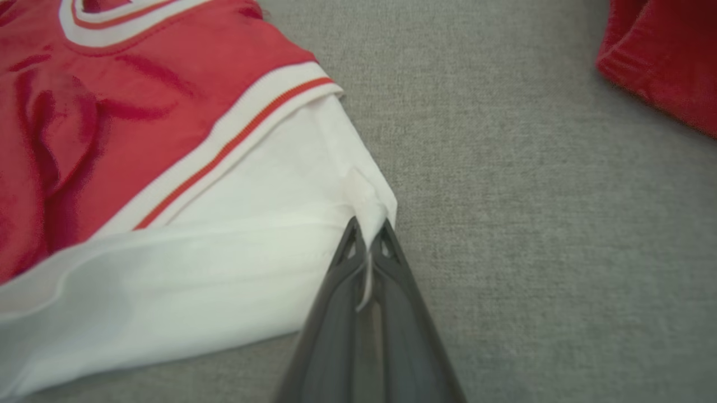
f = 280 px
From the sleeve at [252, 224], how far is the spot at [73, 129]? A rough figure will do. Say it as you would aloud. nine centimetres
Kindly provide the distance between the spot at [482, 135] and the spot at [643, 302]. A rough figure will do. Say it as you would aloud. seven centimetres
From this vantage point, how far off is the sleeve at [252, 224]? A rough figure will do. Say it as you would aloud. nine centimetres
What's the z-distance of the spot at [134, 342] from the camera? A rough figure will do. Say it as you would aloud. eight centimetres
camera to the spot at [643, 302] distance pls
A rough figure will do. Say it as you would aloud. seven centimetres
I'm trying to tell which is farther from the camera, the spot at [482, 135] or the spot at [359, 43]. the spot at [359, 43]
